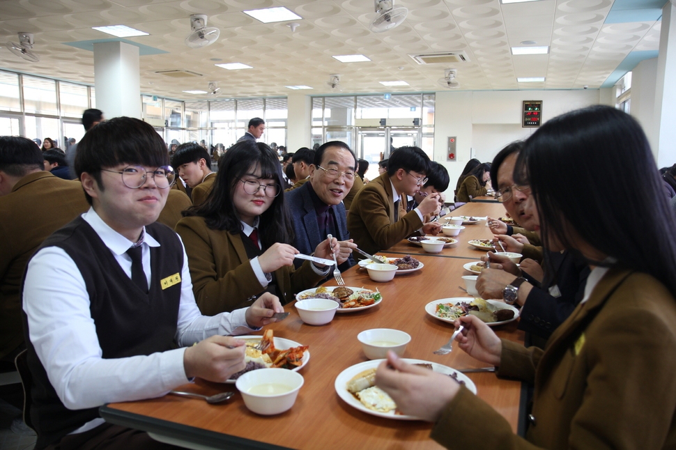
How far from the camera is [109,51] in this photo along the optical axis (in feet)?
26.1

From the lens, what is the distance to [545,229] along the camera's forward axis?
2.93ft

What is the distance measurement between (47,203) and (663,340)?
2.65 m

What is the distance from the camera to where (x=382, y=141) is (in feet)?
47.1

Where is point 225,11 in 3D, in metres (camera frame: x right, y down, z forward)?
(-1.51, -2.87, 6.13)

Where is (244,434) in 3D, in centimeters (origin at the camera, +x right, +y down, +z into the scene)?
(-19, 42, 92)

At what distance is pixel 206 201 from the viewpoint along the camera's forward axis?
204cm

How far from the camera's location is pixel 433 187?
4543 millimetres

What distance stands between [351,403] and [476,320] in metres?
0.46

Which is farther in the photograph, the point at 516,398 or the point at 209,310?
the point at 209,310

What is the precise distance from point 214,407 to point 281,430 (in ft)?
0.59

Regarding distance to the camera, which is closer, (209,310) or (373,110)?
(209,310)

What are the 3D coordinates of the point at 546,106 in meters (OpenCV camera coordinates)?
(5.62, -3.19, 12.33)

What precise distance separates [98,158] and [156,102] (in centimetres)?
1527

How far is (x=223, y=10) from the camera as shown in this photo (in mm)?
6078

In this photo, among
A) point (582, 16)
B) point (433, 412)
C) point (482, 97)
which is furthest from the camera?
point (482, 97)

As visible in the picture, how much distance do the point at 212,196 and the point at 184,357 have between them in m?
1.08

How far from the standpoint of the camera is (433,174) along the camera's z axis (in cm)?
434

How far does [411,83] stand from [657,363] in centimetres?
1173

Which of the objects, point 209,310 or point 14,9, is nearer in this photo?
point 209,310

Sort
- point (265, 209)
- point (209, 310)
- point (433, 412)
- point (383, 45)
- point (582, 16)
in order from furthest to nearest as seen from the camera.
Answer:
point (383, 45), point (582, 16), point (265, 209), point (209, 310), point (433, 412)

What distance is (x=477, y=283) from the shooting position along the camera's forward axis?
171 cm

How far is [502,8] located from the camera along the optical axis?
5895 mm
